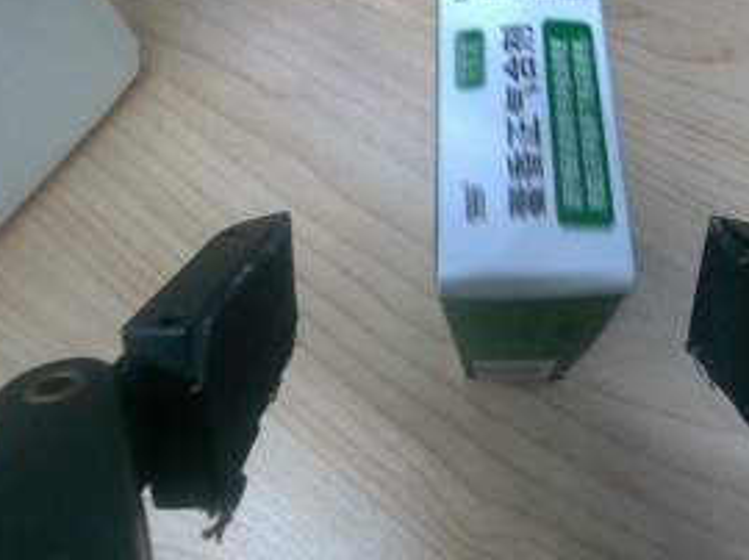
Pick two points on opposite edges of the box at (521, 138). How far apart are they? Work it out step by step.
Actual size ≈ 2.7 cm
Edges: (436, 138), (617, 138)
Size in pixels = 617 - 436 = 181 px
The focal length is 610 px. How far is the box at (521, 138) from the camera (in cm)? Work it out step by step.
Depth = focal length · actual size / size in pixels = 610 · 2.7 / 181 = 9.1 cm
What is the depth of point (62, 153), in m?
0.197
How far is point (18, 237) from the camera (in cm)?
19.4
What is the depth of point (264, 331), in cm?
8.7
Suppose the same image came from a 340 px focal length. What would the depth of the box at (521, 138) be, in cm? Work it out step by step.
Depth = focal length · actual size / size in pixels = 340 · 2.7 / 181 = 5.1 cm
